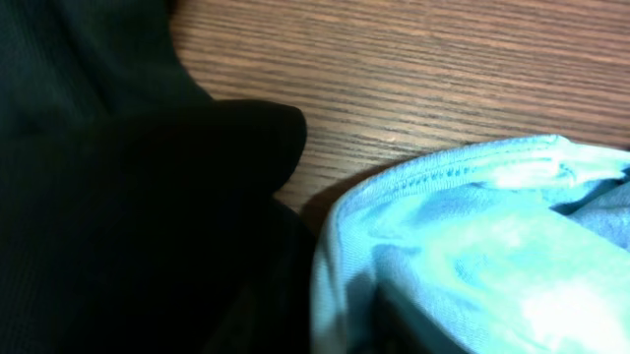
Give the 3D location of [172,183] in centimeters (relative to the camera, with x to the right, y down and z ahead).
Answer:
(-4.5, 0.2, 10.1)

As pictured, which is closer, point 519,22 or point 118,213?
point 118,213

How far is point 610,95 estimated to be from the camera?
11.9cm

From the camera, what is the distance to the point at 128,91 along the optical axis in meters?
0.11

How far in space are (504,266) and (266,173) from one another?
9.1 centimetres

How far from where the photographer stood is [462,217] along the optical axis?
0.11m

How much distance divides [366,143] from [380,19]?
0.05 metres

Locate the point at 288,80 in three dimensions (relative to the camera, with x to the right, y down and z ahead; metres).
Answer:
(-0.010, -0.036, 0.117)

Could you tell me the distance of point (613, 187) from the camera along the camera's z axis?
0.376 ft

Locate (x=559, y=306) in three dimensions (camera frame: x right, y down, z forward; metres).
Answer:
(0.088, 0.046, 0.114)

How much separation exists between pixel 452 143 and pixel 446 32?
0.04 meters

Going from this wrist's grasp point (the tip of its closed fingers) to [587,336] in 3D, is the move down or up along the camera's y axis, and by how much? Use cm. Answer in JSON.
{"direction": "down", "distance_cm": 2.5}

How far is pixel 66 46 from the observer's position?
99 mm

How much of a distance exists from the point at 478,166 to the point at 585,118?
0.165 ft

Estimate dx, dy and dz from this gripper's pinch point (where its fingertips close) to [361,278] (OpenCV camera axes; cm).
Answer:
(1.5, -0.3, 0.2)

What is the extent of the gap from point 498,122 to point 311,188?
0.241 ft

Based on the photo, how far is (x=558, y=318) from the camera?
0.12 metres

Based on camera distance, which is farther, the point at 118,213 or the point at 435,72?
the point at 435,72

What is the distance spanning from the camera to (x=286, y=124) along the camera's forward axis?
113mm

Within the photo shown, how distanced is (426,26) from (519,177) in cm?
6.5

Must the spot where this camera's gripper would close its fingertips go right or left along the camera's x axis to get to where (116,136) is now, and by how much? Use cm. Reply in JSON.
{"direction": "left", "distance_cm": 5.8}

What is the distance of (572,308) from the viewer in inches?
4.49

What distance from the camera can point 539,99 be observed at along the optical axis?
0.12 metres

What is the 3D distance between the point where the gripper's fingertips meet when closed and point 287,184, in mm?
38
